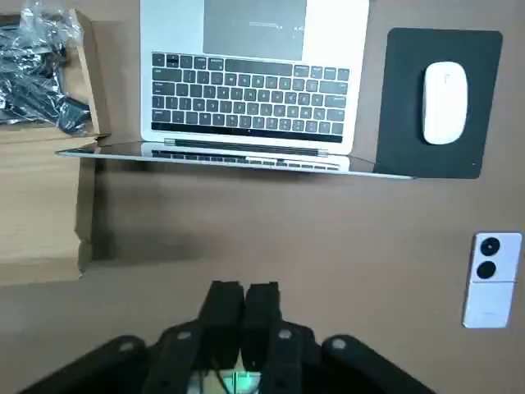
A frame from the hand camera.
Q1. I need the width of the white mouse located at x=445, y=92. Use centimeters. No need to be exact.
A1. 6

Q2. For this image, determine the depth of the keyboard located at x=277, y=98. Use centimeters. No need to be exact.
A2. 45

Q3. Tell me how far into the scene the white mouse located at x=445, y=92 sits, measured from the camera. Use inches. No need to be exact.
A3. 17

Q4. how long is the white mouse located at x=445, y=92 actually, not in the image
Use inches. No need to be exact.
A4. 4

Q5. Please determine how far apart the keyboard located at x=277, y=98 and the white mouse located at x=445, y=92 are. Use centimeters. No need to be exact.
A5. 23

